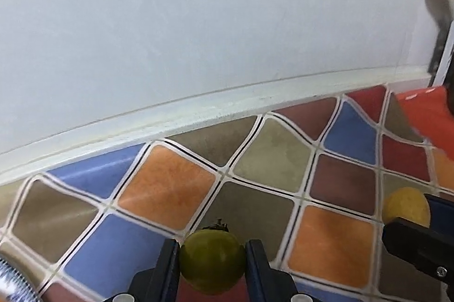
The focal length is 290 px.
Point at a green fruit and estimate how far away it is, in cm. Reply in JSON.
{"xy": [212, 266], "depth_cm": 11.0}
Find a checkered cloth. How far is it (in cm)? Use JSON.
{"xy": [164, 180], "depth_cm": 24.6}
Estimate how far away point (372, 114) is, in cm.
31.9
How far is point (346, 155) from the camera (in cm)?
29.0
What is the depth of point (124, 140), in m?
0.24
